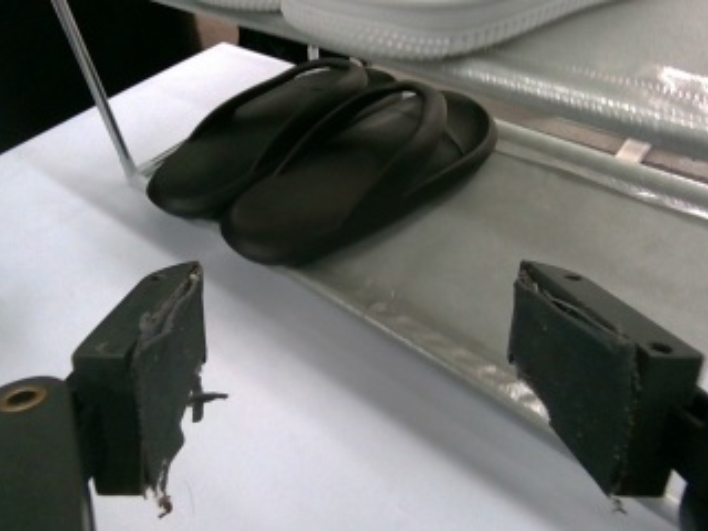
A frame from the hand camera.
I want to know how far pixel <589, 379> is from pixel <452, 118>. Report lengths in cm.
40 cm
Compute the depth of pixel <204, 417> in camera coordinates. Report lengths in cm.
28 cm
Tell me the depth offset from pixel <598, 116> to pixel <452, 118>. Report lengths in cm.
29 cm
